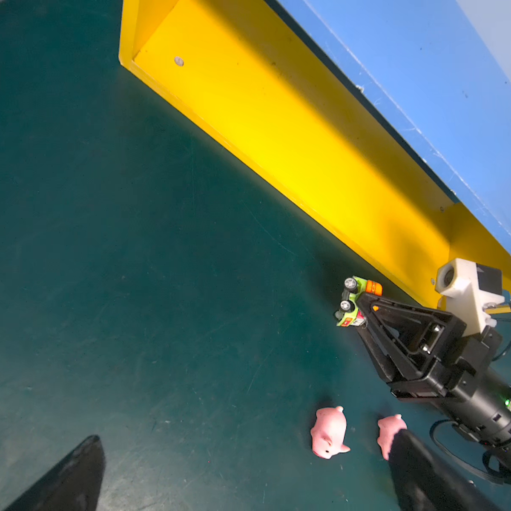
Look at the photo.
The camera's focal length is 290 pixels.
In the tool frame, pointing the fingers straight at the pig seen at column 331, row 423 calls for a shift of 0.086 meters to the right and 0.160 meters down.
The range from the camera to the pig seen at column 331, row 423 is 0.284 meters.
